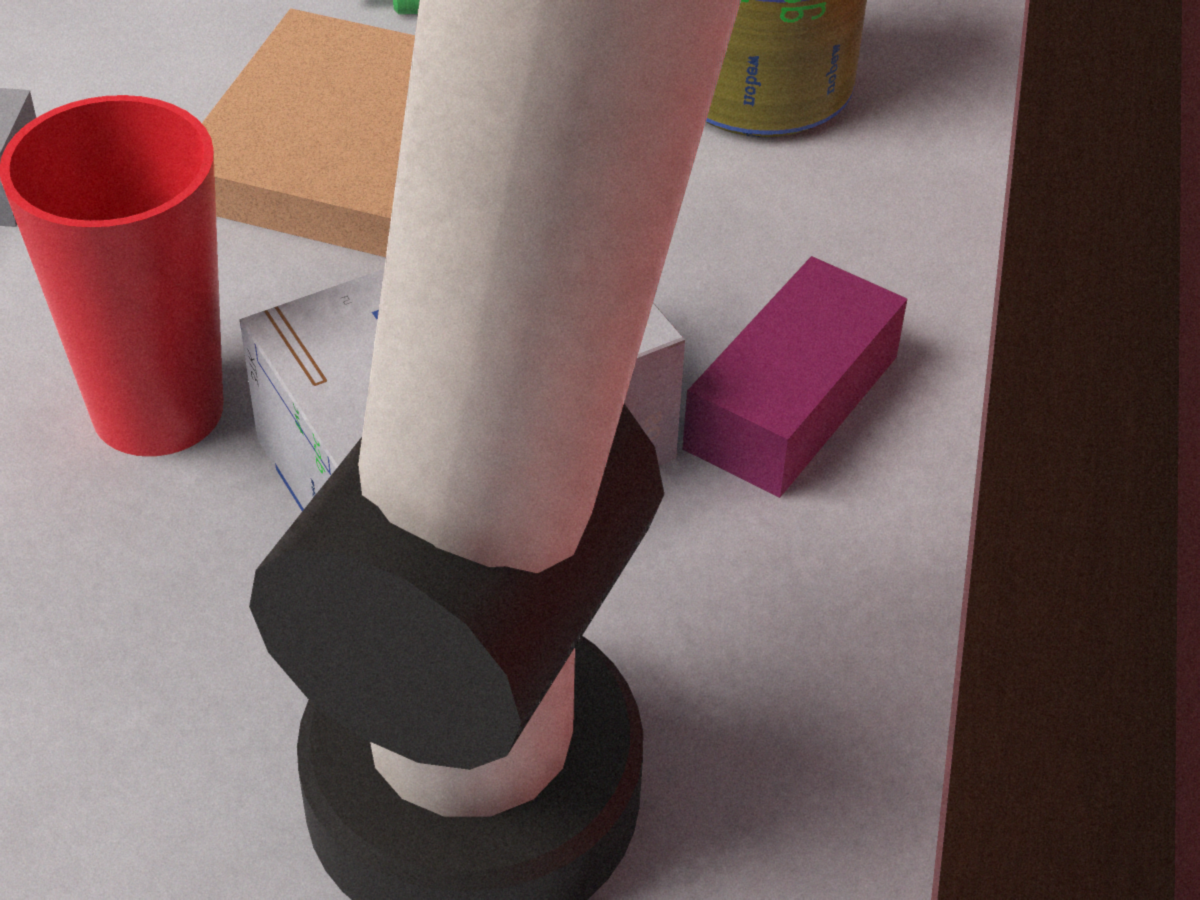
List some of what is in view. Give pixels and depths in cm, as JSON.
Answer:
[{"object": "cup", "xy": [130, 268], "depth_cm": 60.7}]

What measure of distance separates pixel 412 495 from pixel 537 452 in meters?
0.036

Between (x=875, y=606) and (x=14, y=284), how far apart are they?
34.6 centimetres

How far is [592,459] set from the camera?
44.6 cm

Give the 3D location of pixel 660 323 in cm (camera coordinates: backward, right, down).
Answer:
(-64.6, 2.0, -4.2)

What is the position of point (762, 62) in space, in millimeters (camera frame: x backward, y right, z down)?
(-777, 65, -154)

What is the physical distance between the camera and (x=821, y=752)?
602 mm

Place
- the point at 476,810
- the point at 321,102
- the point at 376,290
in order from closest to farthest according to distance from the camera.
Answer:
the point at 476,810
the point at 376,290
the point at 321,102

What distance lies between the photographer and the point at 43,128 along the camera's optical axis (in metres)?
0.627

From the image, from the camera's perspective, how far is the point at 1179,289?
181.8 centimetres

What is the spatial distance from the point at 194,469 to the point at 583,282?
0.323 metres

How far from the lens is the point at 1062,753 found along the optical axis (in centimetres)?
145.9

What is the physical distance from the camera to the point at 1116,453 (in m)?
1.672

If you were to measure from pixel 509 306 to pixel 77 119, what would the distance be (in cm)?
29.7

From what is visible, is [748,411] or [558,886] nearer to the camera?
[558,886]

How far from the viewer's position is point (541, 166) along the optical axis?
1.185 ft

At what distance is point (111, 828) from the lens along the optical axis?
578mm

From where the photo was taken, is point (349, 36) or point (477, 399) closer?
point (477, 399)
